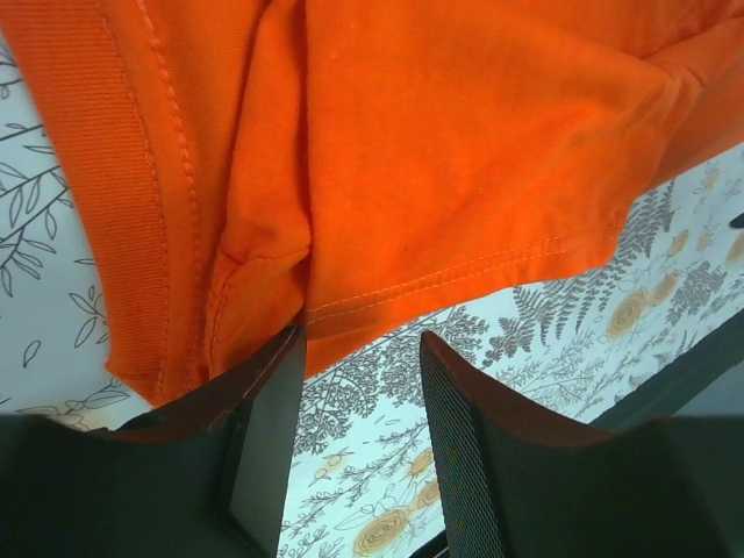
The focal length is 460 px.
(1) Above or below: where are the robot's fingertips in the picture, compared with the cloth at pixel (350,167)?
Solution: below
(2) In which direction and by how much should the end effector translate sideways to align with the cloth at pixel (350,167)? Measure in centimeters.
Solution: 0.2 cm to the left
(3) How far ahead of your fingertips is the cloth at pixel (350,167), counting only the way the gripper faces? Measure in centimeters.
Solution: 2.2 cm
